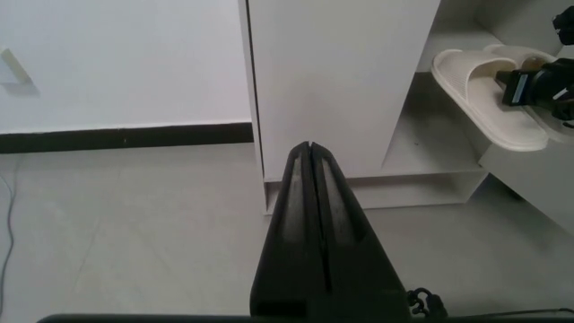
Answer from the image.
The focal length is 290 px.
Operator: Which of these two is further from the camera: the spot at (467, 39), the spot at (500, 122)? Answer in a sentence.
Robot: Measured from the camera, the farther of the spot at (467, 39) and the spot at (500, 122) is the spot at (467, 39).
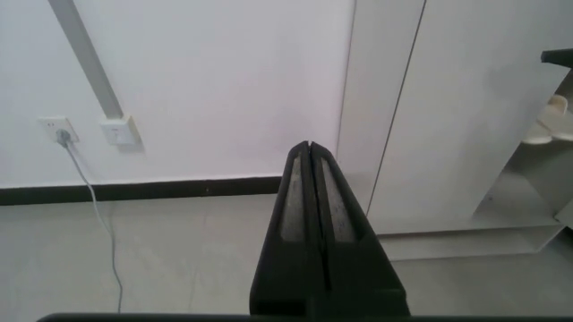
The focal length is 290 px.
Operator: Which of these two is further from the camera: the spot at (464, 88), the spot at (346, 127)? Answer in a sentence.
Robot: Measured from the camera, the farther of the spot at (464, 88) and the spot at (346, 127) is the spot at (346, 127).
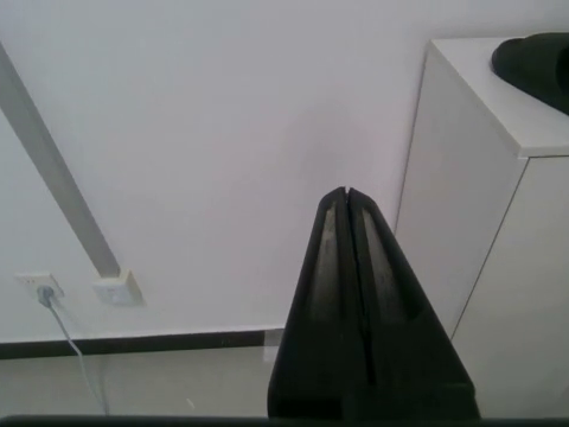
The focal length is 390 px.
Operator: Which of these two is further from the camera: the spot at (440, 43), the spot at (189, 203)? Answer in a sentence.
Robot: Measured from the camera, the farther of the spot at (440, 43) and the spot at (189, 203) is the spot at (189, 203).
